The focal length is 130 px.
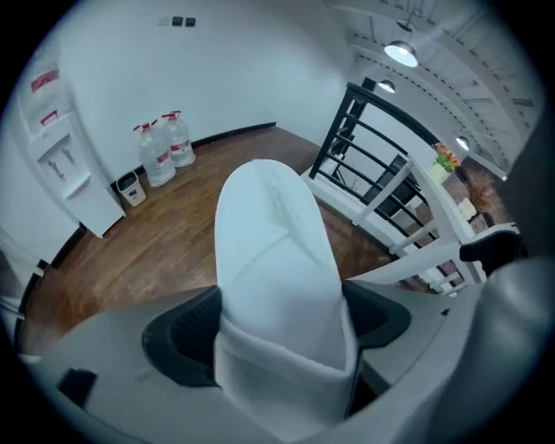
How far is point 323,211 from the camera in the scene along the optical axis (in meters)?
1.281

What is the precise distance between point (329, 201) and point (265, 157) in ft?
3.237

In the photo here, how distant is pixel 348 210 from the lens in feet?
4.311

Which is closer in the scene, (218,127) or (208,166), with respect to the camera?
(208,166)

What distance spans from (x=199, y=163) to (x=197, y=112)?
648mm

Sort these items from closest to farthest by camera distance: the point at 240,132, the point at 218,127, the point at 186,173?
the point at 186,173, the point at 218,127, the point at 240,132

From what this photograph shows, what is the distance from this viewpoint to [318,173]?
1.350 metres

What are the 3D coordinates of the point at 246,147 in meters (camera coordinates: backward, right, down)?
(-1.658, -0.448, -1.029)

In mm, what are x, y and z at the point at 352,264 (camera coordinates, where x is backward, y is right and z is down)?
(-1008, 632, 375)

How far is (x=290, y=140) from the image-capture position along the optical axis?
7.111ft

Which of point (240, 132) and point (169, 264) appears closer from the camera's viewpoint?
point (169, 264)

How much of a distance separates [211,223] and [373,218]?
5.194 feet

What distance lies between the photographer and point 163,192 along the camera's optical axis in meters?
0.961

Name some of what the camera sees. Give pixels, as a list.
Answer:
- small bin [128, 184]
- white water dispenser [62, 165]
- white slipper [272, 259]

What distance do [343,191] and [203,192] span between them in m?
1.471

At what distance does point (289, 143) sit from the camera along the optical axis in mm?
2048

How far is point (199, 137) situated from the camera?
1368 mm

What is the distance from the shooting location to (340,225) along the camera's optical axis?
1.225 metres
